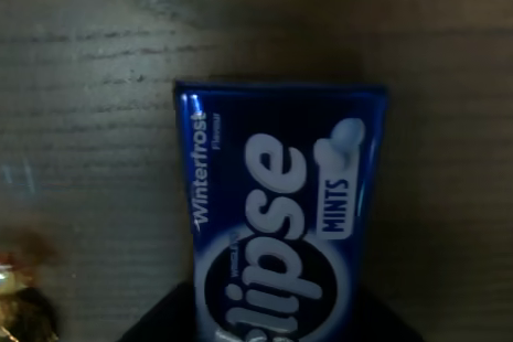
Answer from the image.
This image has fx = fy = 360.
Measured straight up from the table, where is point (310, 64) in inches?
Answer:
It's 0.0 inches up.
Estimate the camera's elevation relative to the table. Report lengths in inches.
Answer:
It's 3.4 inches up.
